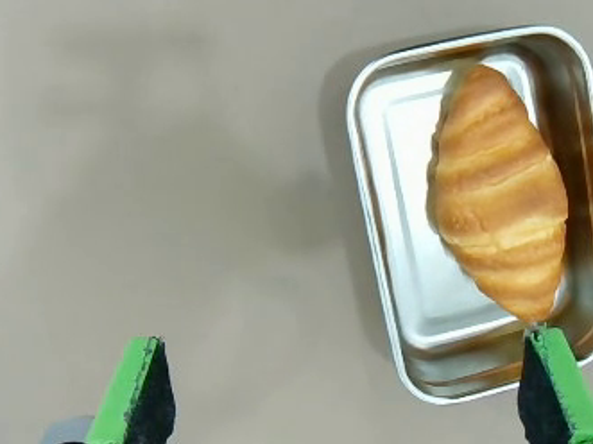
Distance of pixel (176, 79) from camera < 59 centimeters? (Y/N)
Y
Distance of pixel (282, 439) from camera < 31 centimeters? (Y/N)
N
Distance of pixel (124, 416) from camera < 6 centimeters? (Y/N)
N
Distance of pixel (6, 426) from camera < 16 centimeters? (Y/N)
N
Distance of pixel (502, 126) from camera < 16 centimeters? (Y/N)
N
Distance of pixel (305, 392) from camera < 20 centimeters? (Y/N)
N
Please report the distance between the lens and pixel (282, 342). Give it in cm. Digits only.
37.7
Find the distance between pixel (282, 439) and pixel (124, 416). Give it in cm. Digits only.
30.0
